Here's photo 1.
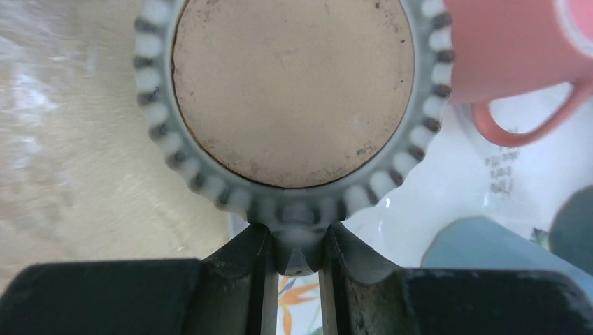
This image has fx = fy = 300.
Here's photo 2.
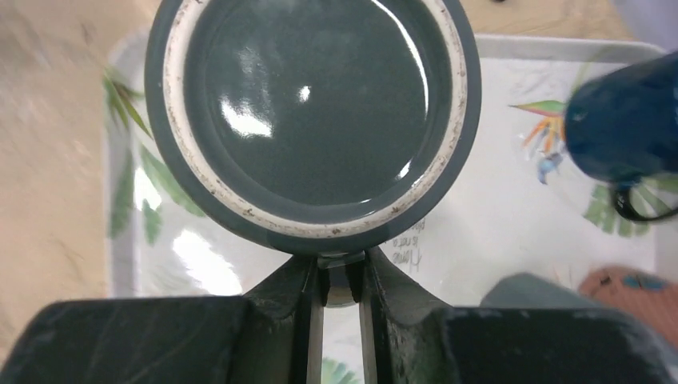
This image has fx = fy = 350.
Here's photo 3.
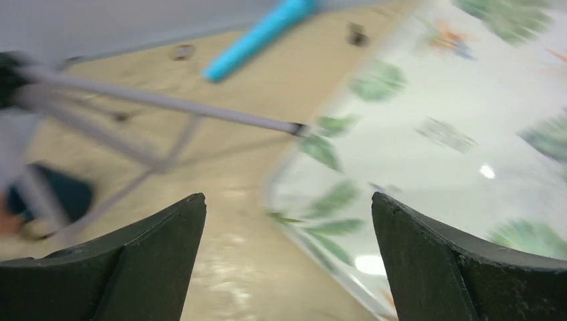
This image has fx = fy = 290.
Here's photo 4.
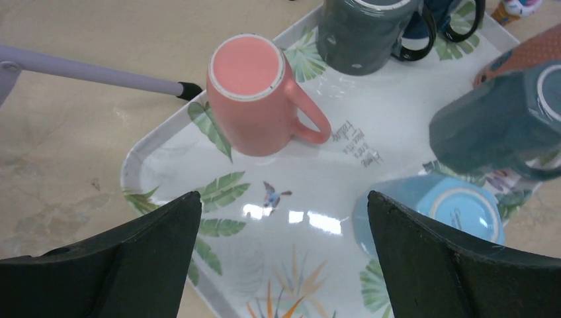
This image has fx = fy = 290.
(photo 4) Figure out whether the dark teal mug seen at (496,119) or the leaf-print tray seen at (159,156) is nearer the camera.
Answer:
the dark teal mug
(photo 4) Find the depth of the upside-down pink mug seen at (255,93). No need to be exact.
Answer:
8 inches
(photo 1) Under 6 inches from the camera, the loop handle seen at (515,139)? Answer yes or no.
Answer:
no
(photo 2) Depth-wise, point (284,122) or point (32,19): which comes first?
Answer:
point (284,122)
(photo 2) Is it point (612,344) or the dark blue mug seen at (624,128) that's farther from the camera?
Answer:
the dark blue mug seen at (624,128)
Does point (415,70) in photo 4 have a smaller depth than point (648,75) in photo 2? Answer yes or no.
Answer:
no
